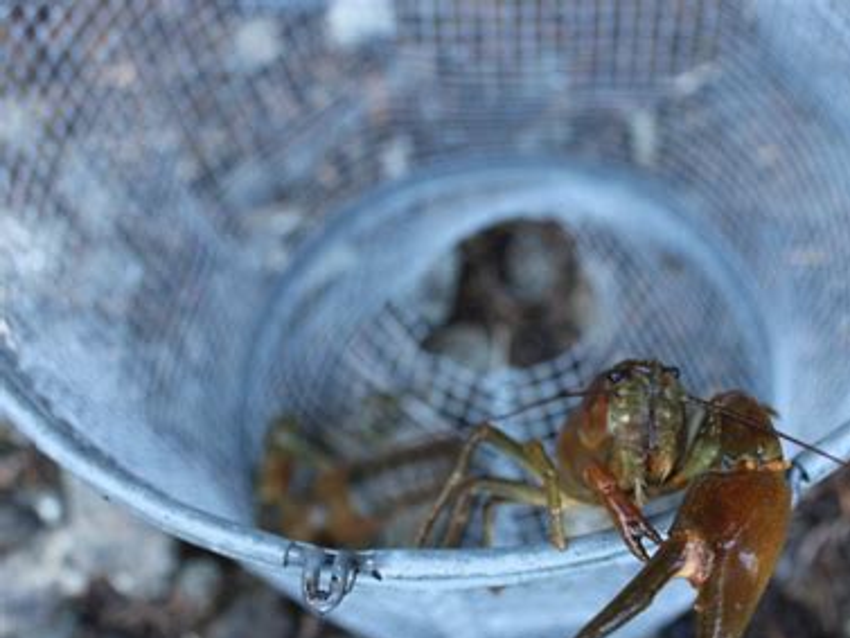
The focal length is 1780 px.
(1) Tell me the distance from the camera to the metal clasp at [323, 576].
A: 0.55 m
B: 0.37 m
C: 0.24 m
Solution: B
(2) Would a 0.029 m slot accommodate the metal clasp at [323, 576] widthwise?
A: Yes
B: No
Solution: A
